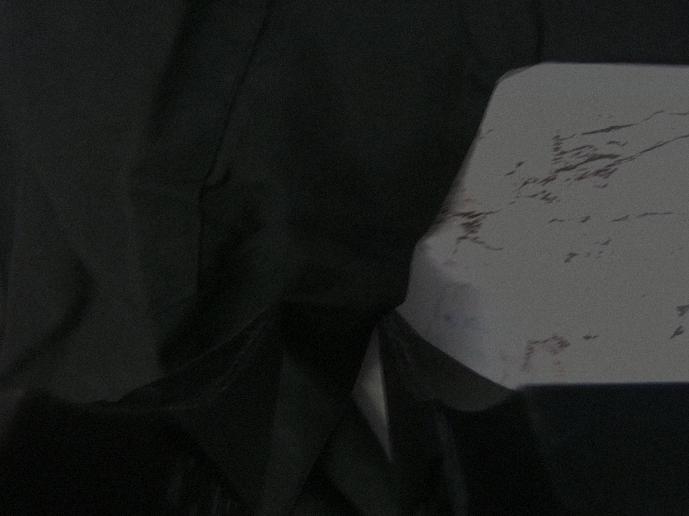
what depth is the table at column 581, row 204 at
0.120 metres.
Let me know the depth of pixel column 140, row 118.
0.175 metres.
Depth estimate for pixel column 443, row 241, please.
0.137 metres.
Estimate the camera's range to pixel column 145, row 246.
0.171 metres.
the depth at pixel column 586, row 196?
0.120 metres.
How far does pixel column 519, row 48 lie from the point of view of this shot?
0.117 metres.
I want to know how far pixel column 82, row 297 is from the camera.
0.219 metres.
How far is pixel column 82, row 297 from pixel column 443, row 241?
0.190 metres.
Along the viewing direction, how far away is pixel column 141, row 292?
0.171 metres.
